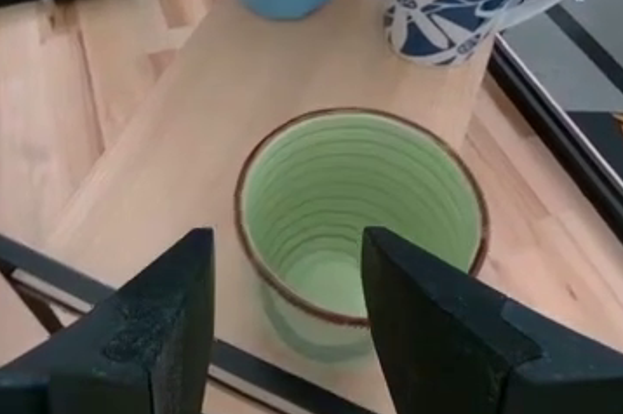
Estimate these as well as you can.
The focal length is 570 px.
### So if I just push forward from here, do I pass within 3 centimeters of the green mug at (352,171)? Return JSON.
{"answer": false}

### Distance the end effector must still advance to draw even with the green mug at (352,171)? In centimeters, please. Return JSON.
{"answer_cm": 12.3}

